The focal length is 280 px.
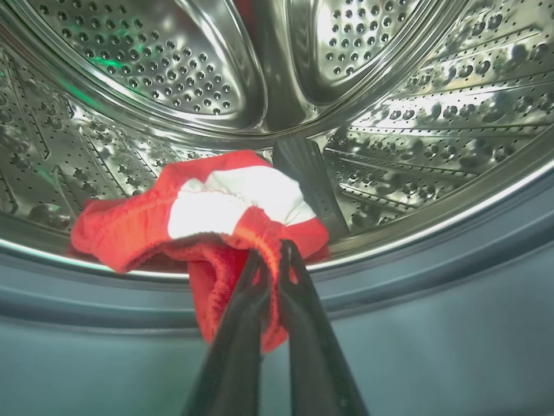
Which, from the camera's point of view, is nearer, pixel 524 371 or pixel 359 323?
pixel 524 371

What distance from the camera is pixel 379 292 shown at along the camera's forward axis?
4.85 inches

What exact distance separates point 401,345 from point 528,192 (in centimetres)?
7.8

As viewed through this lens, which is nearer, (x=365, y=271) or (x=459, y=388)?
(x=459, y=388)

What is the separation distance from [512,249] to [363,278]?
58 mm

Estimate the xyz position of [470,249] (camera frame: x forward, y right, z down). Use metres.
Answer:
(0.113, 0.080, 0.017)

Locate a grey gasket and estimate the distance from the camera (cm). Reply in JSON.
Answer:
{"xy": [424, 278], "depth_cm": 11.8}

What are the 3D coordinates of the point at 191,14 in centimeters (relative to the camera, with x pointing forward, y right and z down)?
(29.0, -8.7, -19.7)

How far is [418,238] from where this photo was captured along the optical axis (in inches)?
4.86

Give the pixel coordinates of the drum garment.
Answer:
(136, 230)

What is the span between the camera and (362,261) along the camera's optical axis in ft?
0.431

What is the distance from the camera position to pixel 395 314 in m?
0.118

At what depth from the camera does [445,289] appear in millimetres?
113

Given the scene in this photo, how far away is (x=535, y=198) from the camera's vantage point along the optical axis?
0.104m

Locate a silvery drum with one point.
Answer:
[136,63]

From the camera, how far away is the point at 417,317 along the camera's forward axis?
4.49 inches

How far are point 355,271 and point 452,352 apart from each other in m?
0.049

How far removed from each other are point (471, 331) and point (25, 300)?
0.189m

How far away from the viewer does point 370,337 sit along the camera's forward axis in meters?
0.118
